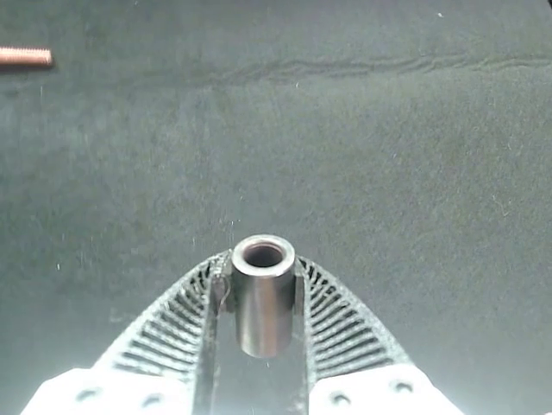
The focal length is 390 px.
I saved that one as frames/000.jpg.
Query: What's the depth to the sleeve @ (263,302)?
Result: 123mm.
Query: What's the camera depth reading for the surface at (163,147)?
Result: 261mm.
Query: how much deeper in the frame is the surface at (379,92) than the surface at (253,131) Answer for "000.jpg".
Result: 46mm.
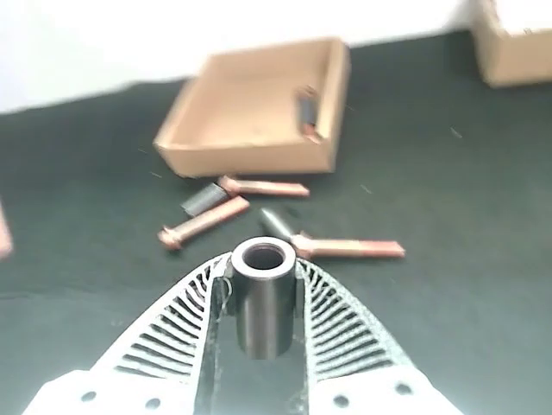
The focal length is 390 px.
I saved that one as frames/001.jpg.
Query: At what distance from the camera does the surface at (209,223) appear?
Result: 326mm.
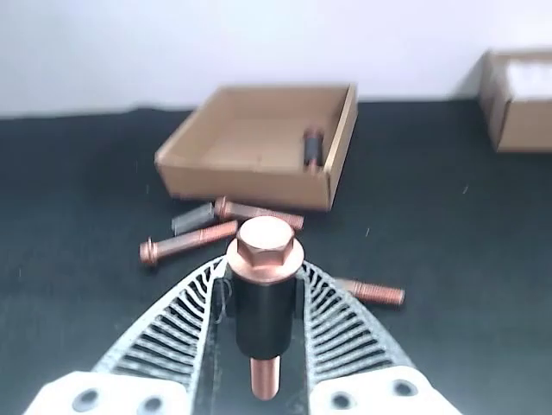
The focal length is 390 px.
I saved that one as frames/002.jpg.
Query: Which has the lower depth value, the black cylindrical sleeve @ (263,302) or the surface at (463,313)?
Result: The black cylindrical sleeve @ (263,302).
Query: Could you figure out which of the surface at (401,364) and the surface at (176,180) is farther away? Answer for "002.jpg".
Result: The surface at (176,180).
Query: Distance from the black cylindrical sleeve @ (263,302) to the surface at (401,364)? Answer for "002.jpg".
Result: 48mm.
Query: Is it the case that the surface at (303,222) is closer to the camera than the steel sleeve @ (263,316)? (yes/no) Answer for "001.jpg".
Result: No.
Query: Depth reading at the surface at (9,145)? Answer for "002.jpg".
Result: 489mm.
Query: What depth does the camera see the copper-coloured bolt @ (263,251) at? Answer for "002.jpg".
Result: 114mm.
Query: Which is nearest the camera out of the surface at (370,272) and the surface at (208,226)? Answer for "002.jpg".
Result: The surface at (370,272).
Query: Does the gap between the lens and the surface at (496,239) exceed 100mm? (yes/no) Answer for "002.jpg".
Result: Yes.
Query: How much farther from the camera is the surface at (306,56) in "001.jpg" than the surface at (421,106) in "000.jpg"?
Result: 76mm.
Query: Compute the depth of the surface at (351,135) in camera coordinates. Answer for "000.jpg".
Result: 310mm.
